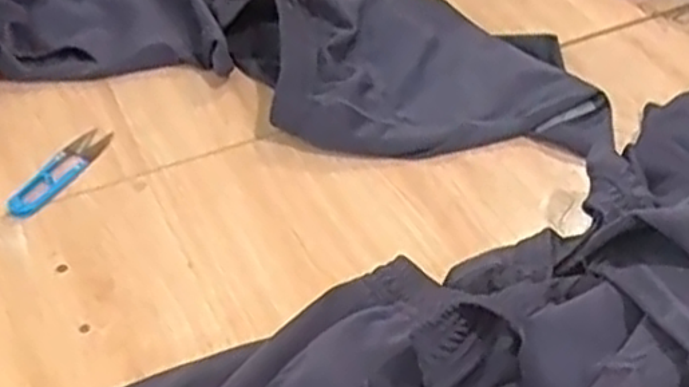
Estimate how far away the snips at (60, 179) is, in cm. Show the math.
Opposite edges: (11, 218), (103, 132)
True span: about 10.9 cm
Span in the image = sqrt((103 - 11)^2 + (218 - 132)^2) = 126 px
Focal length: about 860 px
Distance from the camera = focal length * true span / span in the image = 860 * 10.9 / 126 = 74.4 cm
